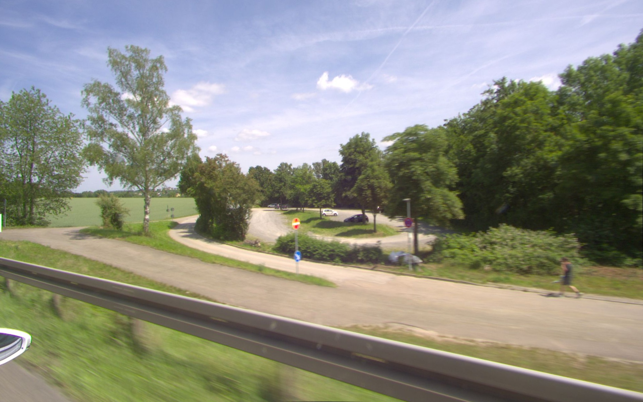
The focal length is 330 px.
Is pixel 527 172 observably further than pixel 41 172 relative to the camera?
No

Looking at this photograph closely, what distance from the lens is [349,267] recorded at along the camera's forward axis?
21.5m

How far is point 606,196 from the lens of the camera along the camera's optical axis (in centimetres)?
1986

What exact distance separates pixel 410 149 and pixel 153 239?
65.5 ft

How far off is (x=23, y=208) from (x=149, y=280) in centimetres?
3393

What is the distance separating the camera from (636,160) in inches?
738

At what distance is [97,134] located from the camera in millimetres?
26383

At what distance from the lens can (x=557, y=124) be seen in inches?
1104

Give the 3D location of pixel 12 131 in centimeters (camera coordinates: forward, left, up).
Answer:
(3554, 3348, 790)

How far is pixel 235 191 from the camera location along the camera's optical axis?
106ft

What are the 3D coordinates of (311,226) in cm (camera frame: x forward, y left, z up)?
(4945, 151, -280)

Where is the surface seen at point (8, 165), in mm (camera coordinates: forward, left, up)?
(36143, 34459, 4383)

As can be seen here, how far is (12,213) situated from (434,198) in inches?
1751

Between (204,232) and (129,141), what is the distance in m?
19.5

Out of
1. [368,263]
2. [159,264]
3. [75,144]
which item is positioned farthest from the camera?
[75,144]

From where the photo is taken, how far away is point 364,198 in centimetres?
3716

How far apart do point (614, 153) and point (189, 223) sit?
5608 centimetres

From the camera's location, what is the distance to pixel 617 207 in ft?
71.0

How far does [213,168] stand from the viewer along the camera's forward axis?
121 ft

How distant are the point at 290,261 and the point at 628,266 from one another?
21.1 metres

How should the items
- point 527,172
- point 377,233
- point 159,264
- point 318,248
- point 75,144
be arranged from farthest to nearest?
1. point 75,144
2. point 377,233
3. point 527,172
4. point 318,248
5. point 159,264

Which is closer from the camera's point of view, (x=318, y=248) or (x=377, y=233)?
(x=318, y=248)

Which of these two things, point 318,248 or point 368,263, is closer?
point 368,263
